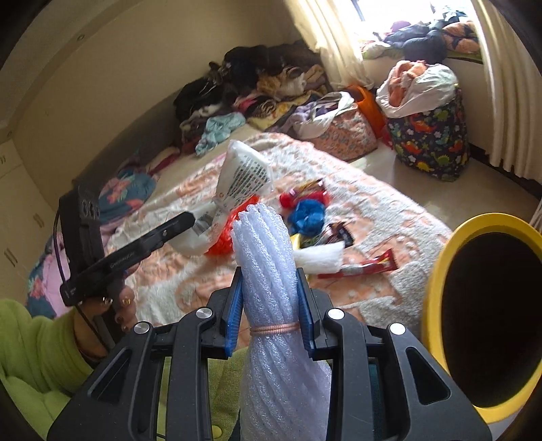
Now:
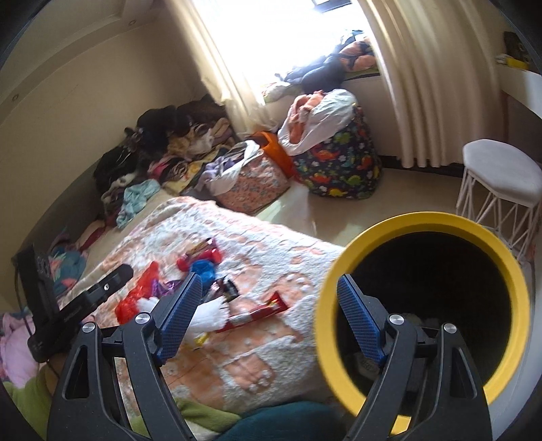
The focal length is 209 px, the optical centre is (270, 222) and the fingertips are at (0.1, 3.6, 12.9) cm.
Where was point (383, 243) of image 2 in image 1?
[483, 234]
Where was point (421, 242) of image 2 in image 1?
[509, 245]
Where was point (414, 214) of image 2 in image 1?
[512, 217]
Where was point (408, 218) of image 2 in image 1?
[507, 219]
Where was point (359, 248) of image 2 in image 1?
[469, 231]
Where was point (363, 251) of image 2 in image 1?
[470, 236]
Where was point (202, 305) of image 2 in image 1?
[316, 247]
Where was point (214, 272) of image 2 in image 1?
[324, 216]
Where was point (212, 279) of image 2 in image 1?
[322, 222]
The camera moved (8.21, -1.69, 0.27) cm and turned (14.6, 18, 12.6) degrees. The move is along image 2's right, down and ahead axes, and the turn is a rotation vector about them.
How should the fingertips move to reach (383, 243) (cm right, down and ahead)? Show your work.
Match in image 1: (483, 234)
Lens distortion: too large to triangulate
Estimated depth ≈ 24.3 cm
Right of the camera ≈ 14.9 cm
Down from the camera ≈ 2.7 cm
From the fingertips = (right, down, depth) - fingertips = (14.9, 2.7, 24.3) - (0.1, 3.6, 12.9) = (14.8, -0.9, 11.4) cm
Between the fingers? no
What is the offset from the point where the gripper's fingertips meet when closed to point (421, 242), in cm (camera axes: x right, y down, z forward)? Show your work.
Match in image 1: (509, 245)
Lens distortion: too large to triangulate
Estimated depth ≈ 23.1 cm
Right of the camera ≈ 20.9 cm
Down from the camera ≈ 2.7 cm
From the fingertips = (right, down, depth) - fingertips = (20.9, 2.7, 23.1) - (0.1, 3.6, 12.9) = (20.8, -0.9, 10.2) cm
Between the fingers? no
